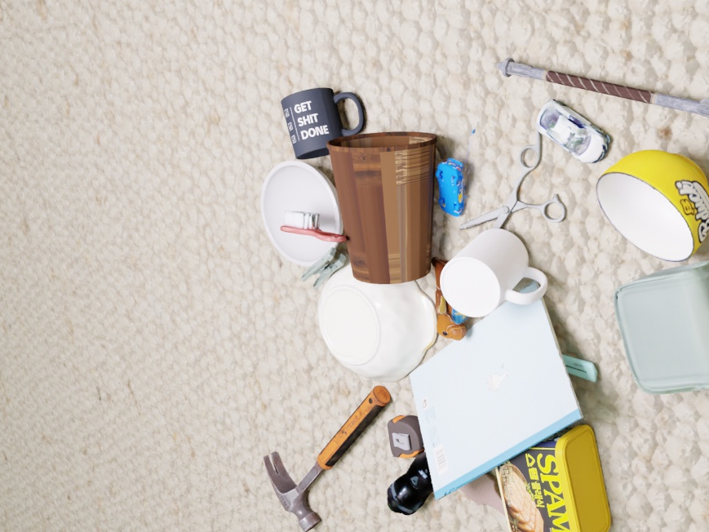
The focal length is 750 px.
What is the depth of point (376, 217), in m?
0.86
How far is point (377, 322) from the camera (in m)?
1.00
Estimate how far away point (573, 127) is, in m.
0.80
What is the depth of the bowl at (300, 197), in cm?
105.6
